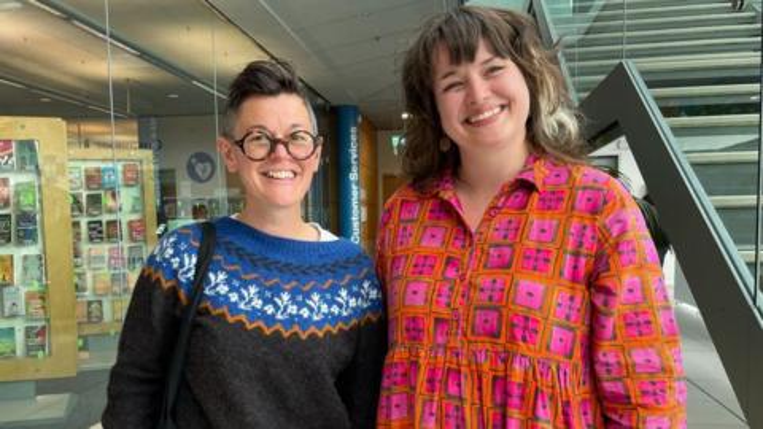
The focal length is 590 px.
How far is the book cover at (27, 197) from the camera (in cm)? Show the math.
Edges: (25, 181), (25, 211)
True size ≈ 17.8 cm
Size in the image = 211 - 181 = 30 px
Depth = focal length * true size / size in the image = 590 * 17.8 / 30 = 350.1 cm
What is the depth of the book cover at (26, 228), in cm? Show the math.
Edges: (26, 210), (26, 245)
True size ≈ 20.9 cm
Size in the image = 245 - 210 = 35 px
Depth = focal length * true size / size in the image = 590 * 20.9 / 35 = 352.3 cm
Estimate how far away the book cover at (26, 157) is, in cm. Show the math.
Edges: (26, 139), (26, 170)
True size ≈ 18.4 cm
Size in the image = 170 - 139 = 31 px
Depth = focal length * true size / size in the image = 590 * 18.4 / 31 = 350.2 cm
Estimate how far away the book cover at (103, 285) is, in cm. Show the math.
Edges: (101, 271), (101, 295)
True size ≈ 17.1 cm
Size in the image = 295 - 271 = 24 px
Depth = focal length * true size / size in the image = 590 * 17.1 / 24 = 420.4 cm
